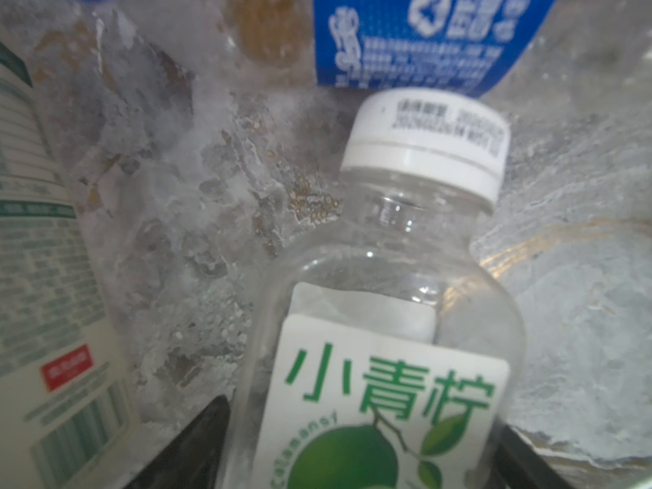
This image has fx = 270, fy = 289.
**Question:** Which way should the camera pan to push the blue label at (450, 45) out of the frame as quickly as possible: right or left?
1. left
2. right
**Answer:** 1

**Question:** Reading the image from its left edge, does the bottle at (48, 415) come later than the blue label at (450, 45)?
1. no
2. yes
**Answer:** 1

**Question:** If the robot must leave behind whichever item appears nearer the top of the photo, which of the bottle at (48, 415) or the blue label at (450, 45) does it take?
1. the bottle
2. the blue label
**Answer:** 1

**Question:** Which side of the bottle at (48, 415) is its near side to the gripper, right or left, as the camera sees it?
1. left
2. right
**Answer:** 2

